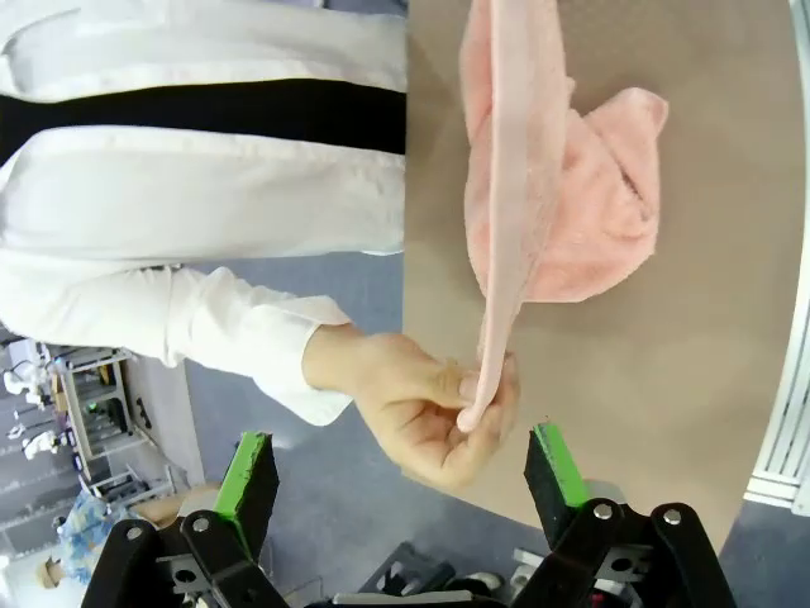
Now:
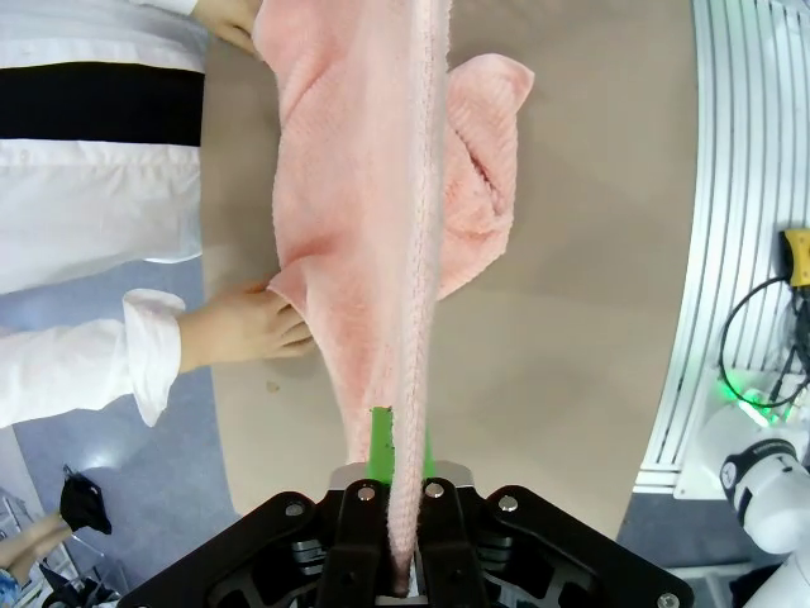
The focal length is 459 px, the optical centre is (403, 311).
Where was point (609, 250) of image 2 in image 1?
[735, 255]
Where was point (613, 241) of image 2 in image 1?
[738, 248]
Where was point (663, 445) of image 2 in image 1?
[787, 456]
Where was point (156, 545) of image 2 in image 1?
[311, 525]
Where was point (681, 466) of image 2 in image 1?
[801, 481]
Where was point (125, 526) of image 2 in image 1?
[286, 505]
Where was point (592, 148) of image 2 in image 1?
[719, 166]
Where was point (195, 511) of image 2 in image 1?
[357, 497]
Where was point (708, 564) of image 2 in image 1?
out of view
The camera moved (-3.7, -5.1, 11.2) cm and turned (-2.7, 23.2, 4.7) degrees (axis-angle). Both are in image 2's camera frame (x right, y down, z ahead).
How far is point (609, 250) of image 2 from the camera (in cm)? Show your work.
In image 1: (735, 255)
Lens distortion: too large to triangulate
Estimated depth ≈ 46.4 cm
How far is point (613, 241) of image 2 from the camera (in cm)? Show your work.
In image 1: (738, 248)
Lens distortion: too large to triangulate
Estimated depth ≈ 46.0 cm
